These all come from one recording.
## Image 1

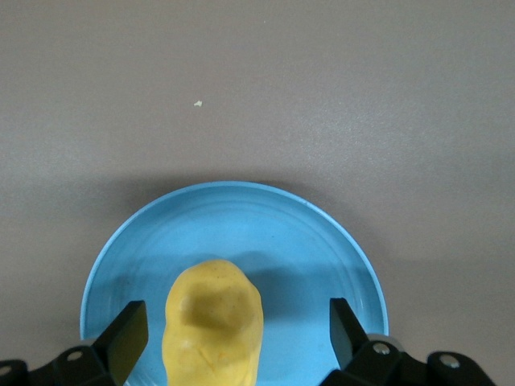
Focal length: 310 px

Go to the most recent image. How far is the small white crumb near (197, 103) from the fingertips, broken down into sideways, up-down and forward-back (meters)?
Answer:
Looks like 0.031 m to the left, 0.115 m up and 0.061 m forward.
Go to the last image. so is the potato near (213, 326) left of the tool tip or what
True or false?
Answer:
True
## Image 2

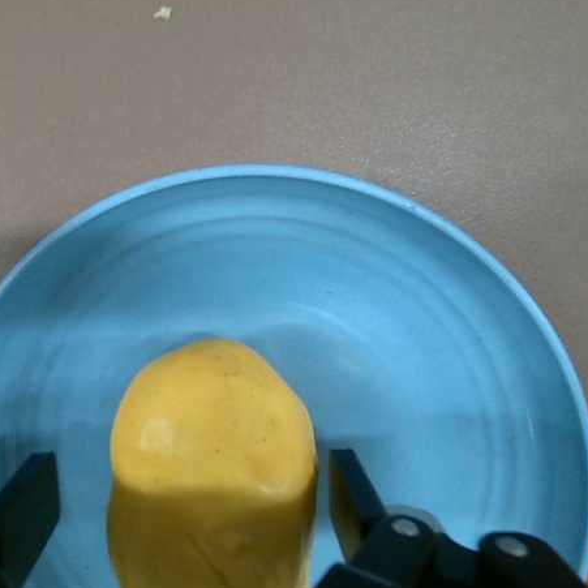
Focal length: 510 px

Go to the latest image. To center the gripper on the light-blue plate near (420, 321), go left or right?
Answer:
Right for the light-blue plate near (420, 321).
